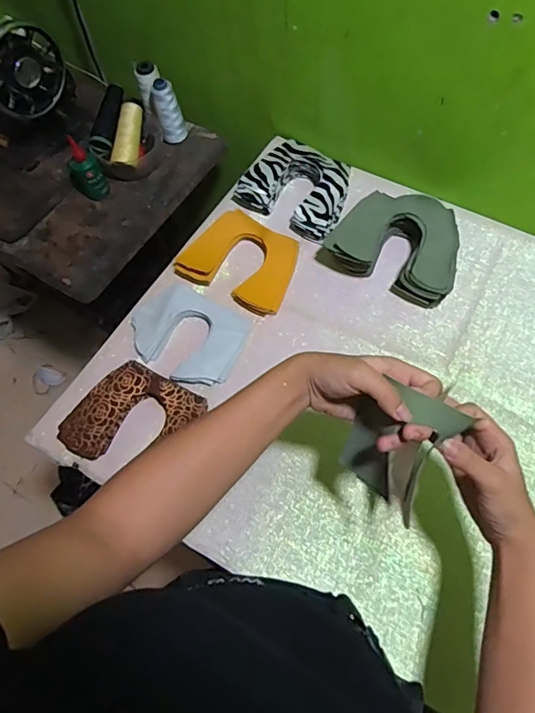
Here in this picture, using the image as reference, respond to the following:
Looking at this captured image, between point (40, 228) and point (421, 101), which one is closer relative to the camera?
point (421, 101)

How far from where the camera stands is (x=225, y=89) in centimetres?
83.2

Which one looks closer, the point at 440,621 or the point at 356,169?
the point at 440,621

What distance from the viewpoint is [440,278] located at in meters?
0.623

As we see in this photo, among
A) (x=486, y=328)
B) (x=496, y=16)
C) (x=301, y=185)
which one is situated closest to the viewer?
(x=496, y=16)

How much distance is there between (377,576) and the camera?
56.1 cm

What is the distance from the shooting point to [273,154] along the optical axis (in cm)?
74.6

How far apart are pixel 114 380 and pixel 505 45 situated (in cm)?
61.5

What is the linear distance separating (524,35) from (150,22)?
0.618 metres

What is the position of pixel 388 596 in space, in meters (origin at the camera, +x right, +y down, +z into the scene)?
(0.130, 0.249, 0.552)

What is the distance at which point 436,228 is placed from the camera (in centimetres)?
64.5

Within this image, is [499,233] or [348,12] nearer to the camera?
[348,12]

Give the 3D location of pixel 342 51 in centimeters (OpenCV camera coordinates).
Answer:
(10.3, -41.5, 61.1)

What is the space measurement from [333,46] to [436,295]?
36.7 cm

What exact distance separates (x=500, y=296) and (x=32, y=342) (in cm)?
140.0

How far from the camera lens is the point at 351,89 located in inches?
25.94

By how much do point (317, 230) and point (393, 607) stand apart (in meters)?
0.479

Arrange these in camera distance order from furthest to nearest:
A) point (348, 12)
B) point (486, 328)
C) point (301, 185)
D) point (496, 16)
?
point (301, 185)
point (486, 328)
point (348, 12)
point (496, 16)

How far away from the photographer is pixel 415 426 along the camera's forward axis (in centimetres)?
39.0

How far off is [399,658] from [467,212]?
22.83 inches

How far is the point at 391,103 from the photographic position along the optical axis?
645 mm

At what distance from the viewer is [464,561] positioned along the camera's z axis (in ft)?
1.824

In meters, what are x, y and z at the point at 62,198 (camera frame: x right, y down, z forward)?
(-0.347, -0.272, 0.804)
